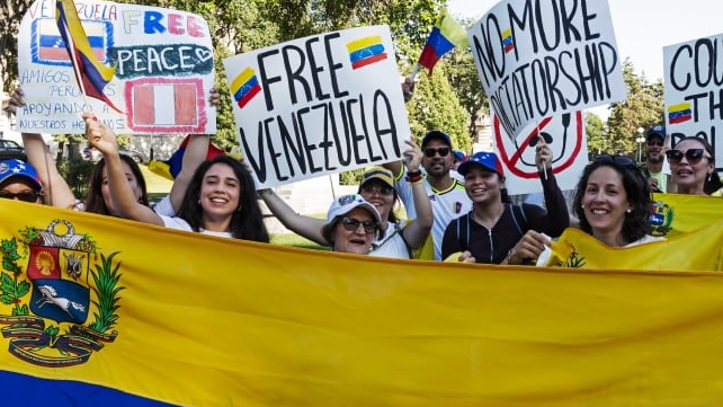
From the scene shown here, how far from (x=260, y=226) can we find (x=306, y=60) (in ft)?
4.67

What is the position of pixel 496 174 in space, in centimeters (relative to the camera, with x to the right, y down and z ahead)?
(77, -17, 473)

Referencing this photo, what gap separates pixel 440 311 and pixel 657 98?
71235 millimetres

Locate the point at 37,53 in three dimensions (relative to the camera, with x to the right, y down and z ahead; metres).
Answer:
(-2.02, -0.93, 5.13)

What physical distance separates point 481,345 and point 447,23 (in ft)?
11.3

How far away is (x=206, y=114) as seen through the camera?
533 cm

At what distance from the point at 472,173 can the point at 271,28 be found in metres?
23.7

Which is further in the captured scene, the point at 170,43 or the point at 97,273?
the point at 170,43

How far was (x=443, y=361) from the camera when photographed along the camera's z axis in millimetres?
3238

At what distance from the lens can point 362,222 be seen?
4.37m

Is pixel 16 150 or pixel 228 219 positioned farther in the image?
pixel 16 150

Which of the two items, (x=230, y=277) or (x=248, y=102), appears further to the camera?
(x=248, y=102)

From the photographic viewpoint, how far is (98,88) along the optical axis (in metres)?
4.76

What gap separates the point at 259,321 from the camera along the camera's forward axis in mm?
3384

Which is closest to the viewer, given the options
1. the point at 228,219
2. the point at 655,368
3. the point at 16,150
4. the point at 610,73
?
the point at 655,368

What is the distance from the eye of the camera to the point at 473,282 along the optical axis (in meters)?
3.27

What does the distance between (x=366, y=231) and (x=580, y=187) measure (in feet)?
3.70

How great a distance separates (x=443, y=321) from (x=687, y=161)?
3121mm

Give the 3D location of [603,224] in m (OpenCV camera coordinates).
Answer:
(1.10, 0.10, 3.75)

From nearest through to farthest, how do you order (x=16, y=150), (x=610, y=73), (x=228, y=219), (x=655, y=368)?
(x=655, y=368) → (x=228, y=219) → (x=610, y=73) → (x=16, y=150)

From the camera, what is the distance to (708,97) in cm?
698

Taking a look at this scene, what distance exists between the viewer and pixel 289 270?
340 cm

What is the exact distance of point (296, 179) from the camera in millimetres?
5119
